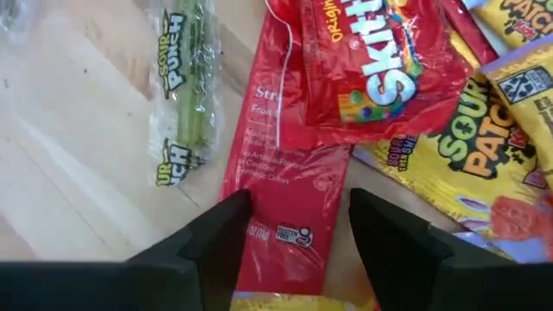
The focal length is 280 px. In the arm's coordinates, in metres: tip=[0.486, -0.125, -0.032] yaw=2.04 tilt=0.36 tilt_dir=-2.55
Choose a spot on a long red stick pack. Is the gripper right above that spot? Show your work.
Long red stick pack: pixel (285, 207)
Spot straight below the gripper: (303, 203)
Offset right in the picture: about -0.007 m
Offset up in the picture: about -0.001 m
Picture right, in the arm's axes = (cos(yaw), sin(yaw)) = (cos(2.04), sin(2.04)) = (-0.452, 0.892)
Picture up, in the arm's axes = (-sin(yaw), cos(yaw)) = (-0.892, -0.452)
Move = offset right * picture right + offset up * picture up = -0.007 * (-0.452, 0.892) + (-0.001) * (-0.892, -0.452) = (0.004, -0.006) m
New position = tip + move = (0.486, -0.125) + (0.004, -0.006) = (0.490, -0.131) m
Distance to move = sqrt(0.004^2 + (-0.006)^2) = 0.007 m
Lined up (within 0.02 m)? 0.007 < 0.02, so yes
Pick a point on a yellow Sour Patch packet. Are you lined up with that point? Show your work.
Yellow Sour Patch packet: pixel (484, 164)
Spot straight below the gripper: (303, 203)
Offset right in the picture: about 0.058 m
Offset up in the picture: about 0.015 m
Picture right, in the arm's axes = (cos(yaw), sin(yaw)) = (cos(2.04), sin(2.04)) = (-0.452, 0.892)
Picture up, in the arm's axes = (-sin(yaw), cos(yaw)) = (-0.892, -0.452)
Move = offset right * picture right + offset up * picture up = 0.058 * (-0.452, 0.892) + 0.015 * (-0.892, -0.452) = (-0.040, 0.045) m
New position = tip + move = (0.486, -0.125) + (-0.040, 0.045) = (0.446, -0.080) m
Distance to move = sqrt((-0.040)^2 + 0.045^2) = 0.060 m
Lined up (within 0.02 m)? 0.060 >= 0.02, so no
